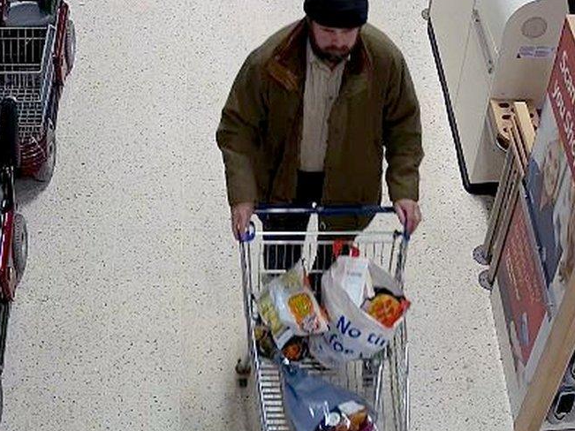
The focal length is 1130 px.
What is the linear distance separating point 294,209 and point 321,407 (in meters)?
0.65

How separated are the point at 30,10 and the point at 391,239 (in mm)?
2367

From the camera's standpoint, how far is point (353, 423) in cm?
364

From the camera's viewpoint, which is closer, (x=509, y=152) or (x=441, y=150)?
(x=509, y=152)

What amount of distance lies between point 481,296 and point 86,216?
5.81 ft

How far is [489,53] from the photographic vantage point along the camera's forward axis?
4810 millimetres

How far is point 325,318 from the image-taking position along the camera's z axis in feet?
11.6

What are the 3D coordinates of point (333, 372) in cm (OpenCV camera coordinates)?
(15, 52, 374)

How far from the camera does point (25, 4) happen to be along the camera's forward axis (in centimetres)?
541

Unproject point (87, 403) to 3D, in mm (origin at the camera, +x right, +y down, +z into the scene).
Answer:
(-764, 718, 4322)

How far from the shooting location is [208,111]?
5555 mm

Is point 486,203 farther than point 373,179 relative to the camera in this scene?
Yes

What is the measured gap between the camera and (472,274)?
4.85 metres

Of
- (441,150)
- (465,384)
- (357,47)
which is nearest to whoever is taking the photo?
(357,47)

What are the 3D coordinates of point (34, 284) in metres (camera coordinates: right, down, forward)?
(-1.06, 0.29, 4.73)

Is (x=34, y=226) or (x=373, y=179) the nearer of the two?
(x=373, y=179)

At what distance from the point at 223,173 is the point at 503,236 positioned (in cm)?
138

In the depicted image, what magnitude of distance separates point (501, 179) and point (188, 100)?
5.72ft

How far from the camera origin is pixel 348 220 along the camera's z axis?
395 centimetres

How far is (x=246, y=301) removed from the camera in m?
3.65

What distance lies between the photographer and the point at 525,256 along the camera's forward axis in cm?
423

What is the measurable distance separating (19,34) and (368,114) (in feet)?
7.68

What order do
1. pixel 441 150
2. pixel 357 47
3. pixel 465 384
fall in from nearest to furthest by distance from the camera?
1. pixel 357 47
2. pixel 465 384
3. pixel 441 150
